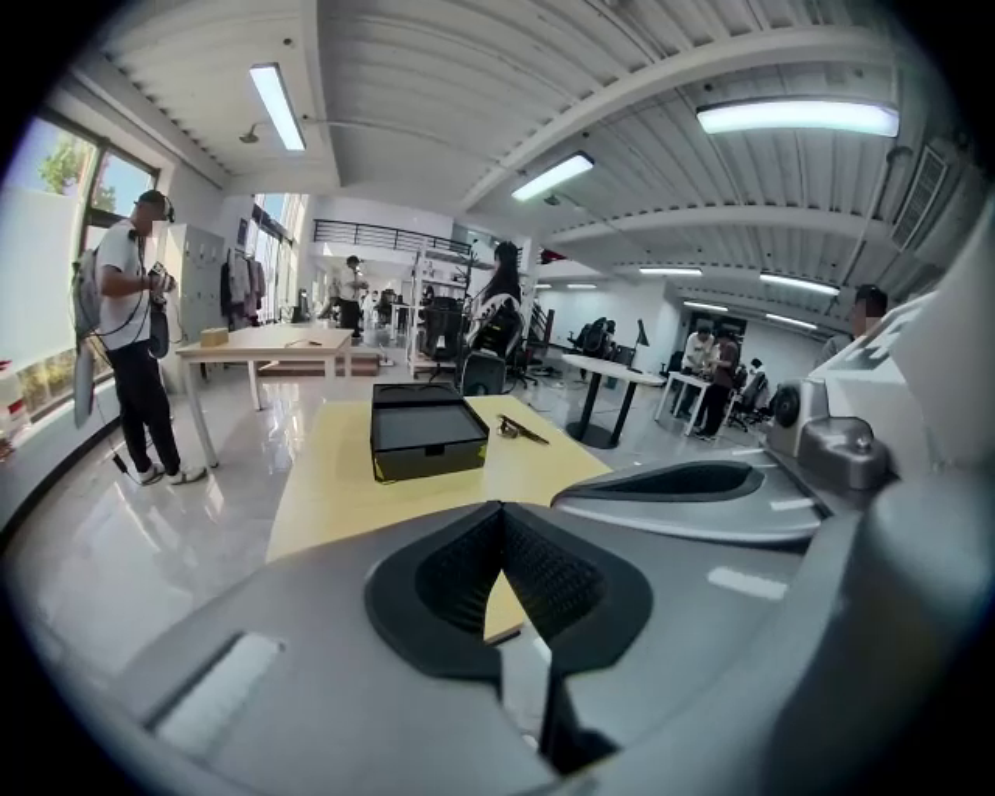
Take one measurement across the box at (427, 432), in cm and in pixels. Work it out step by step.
True size ≈ 41.1 cm
Endpoints: (370, 432), (488, 432)
Size in pixels = 488 - 370 = 118 px
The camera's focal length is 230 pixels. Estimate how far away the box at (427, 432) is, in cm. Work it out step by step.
Distance from the camera = focal length × true size / size in pixels = 230 × 41.1 / 118 = 80.1 cm
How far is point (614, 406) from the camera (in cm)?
625.3
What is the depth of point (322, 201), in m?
5.903
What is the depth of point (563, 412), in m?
5.344
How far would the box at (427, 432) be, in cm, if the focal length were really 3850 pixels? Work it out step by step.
Distance from the camera = focal length × true size / size in pixels = 3850 × 41.1 / 118 = 1341.0 cm
